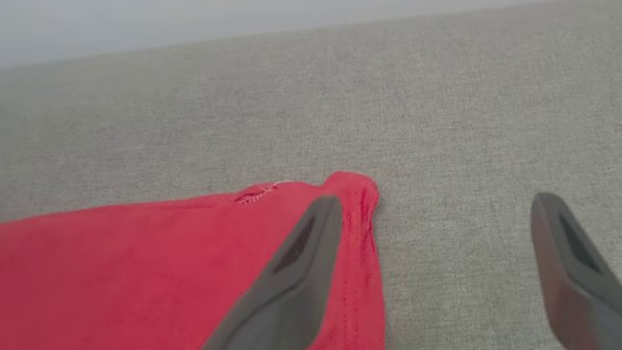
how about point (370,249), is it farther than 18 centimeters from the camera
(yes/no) yes
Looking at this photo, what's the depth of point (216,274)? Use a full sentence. The estimated depth of point (216,274) from the camera is 24.7 centimeters.
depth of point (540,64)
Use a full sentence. Along the camera's viewing axis, point (540,64) is 30.2 centimeters out.
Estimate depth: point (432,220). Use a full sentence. The camera is separated from point (432,220) by 23.9 centimeters.
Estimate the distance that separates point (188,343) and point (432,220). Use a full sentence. The straight-line distance between point (188,343) and point (432,220) is 12.5 centimeters.
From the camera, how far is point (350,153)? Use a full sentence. From the viewpoint of this photo, point (350,153) is 28.3 centimeters away.
